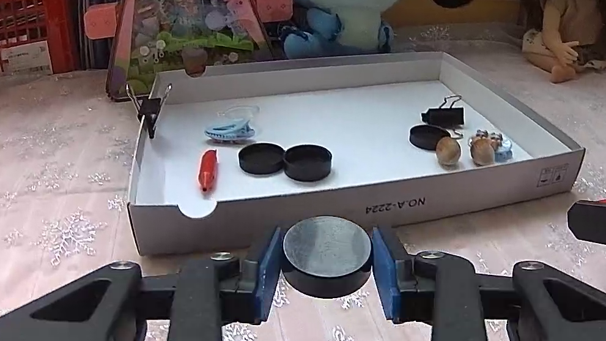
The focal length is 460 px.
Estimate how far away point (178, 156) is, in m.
0.329
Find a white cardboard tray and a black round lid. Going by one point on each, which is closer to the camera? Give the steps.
White cardboard tray: pixel (455, 196), depth: about 26.7 cm
Black round lid: pixel (327, 254), depth: about 12.9 cm
Compare the depths: 12.9 < 26.7
Closer: black round lid
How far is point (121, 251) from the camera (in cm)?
23.4
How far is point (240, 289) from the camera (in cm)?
9.6
